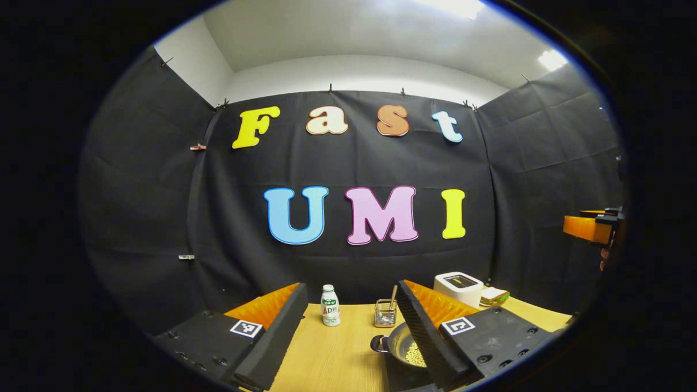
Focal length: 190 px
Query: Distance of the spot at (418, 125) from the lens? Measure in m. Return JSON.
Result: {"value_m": 0.990}
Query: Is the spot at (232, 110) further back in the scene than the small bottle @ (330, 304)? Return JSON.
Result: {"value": true}
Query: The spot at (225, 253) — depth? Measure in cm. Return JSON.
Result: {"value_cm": 78.5}
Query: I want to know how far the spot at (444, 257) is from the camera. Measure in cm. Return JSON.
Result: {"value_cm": 83.1}
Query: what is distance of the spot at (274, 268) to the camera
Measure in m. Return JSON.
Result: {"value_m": 0.805}
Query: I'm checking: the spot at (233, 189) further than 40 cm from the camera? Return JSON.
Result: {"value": true}
